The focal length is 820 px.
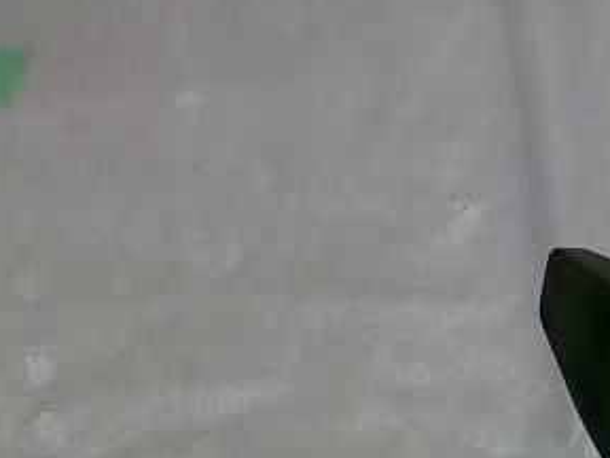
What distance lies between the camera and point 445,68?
0.276m

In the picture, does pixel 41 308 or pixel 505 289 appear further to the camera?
pixel 505 289

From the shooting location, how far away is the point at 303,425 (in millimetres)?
266

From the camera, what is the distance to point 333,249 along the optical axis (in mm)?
269

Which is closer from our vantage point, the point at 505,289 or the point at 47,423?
the point at 47,423

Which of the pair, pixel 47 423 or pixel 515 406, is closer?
pixel 47 423

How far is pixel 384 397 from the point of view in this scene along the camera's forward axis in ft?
0.886

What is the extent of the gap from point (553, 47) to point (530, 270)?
0.074 metres

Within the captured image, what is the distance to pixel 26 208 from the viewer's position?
25.4 centimetres

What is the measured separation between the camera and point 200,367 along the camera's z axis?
0.857 ft

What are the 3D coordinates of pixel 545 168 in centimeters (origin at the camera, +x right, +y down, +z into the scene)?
(7.7, -2.0, 28.0)

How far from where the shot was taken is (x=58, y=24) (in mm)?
257

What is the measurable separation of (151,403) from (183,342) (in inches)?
0.83

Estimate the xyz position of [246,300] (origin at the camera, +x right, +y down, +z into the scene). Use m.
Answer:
(-0.019, 0.022, 0.264)

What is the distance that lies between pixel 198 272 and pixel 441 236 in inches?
3.11

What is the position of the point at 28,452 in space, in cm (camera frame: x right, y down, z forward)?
(-8.5, 6.9, 25.2)

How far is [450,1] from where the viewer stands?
0.277m

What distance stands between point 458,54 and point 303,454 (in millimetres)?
138

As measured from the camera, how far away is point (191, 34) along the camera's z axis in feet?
0.865

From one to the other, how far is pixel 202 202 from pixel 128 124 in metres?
0.035

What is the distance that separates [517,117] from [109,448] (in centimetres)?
16.8
